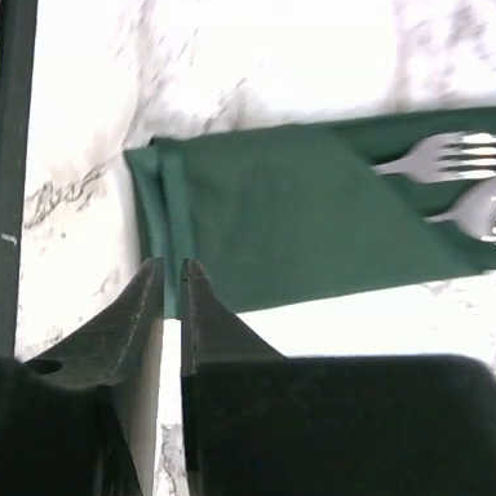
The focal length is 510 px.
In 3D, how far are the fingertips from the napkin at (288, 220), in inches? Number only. 3.2
